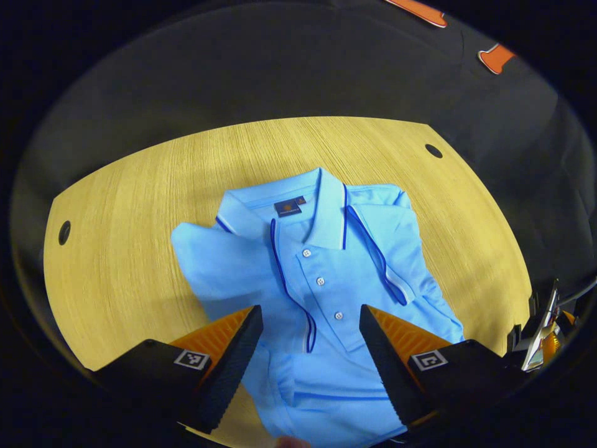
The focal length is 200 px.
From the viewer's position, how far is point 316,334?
0.178 metres

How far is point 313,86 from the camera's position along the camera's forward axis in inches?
11.57

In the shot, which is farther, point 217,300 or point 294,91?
point 294,91

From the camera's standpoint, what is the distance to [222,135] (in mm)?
329

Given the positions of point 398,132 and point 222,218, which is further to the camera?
point 398,132

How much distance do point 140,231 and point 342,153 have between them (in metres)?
0.361

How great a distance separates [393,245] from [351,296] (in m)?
0.091

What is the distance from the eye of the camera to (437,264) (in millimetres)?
239

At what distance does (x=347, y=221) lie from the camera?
0.834 ft

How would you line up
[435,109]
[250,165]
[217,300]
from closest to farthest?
[217,300]
[250,165]
[435,109]

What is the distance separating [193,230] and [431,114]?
67.7 centimetres

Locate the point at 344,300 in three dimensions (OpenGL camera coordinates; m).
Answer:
(0.051, -0.097, -0.203)

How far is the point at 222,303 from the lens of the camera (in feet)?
0.574

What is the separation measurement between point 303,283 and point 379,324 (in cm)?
11.0

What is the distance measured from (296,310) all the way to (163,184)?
0.283 metres

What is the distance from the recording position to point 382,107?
384mm

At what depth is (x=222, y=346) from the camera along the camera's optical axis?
84 millimetres

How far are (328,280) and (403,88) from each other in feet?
1.595

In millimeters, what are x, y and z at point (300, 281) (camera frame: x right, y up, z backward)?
(2, -70, -206)

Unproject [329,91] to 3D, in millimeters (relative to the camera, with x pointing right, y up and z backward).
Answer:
(58, 305, -313)

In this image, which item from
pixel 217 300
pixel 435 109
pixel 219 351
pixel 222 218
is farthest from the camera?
pixel 435 109

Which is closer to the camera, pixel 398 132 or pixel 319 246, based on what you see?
pixel 319 246

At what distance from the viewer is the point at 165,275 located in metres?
0.193
